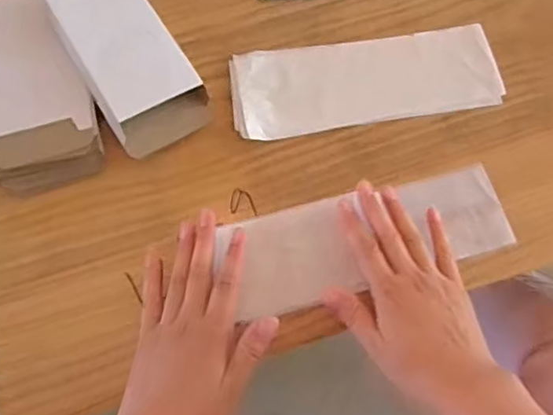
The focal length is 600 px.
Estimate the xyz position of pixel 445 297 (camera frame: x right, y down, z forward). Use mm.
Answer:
(129, 65, 464)

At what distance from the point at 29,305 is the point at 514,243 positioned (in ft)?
1.35

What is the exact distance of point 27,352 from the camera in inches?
20.60

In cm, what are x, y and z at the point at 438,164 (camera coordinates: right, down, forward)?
(15.0, -4.1, 54.5)

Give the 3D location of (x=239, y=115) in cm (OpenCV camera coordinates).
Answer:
(-3.3, -8.8, 55.7)

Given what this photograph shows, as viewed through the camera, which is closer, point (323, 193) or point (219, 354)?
point (219, 354)

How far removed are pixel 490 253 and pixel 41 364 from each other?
14.78 inches

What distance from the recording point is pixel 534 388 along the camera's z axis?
19.69 inches

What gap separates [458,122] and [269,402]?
0.60m

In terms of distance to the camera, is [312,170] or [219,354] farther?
[312,170]

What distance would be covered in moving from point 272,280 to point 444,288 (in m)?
0.14

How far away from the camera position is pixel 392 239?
19.43 inches

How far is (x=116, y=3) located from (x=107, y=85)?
87 mm

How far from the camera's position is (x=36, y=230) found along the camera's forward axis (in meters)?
0.54

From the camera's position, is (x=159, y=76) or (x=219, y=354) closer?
(x=219, y=354)

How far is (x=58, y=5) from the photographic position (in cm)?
56.1

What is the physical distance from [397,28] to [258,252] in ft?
0.86

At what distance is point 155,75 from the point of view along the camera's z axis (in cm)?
55.4

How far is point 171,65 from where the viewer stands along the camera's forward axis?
559mm

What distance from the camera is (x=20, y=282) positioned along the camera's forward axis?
536mm

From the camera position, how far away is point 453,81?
565mm
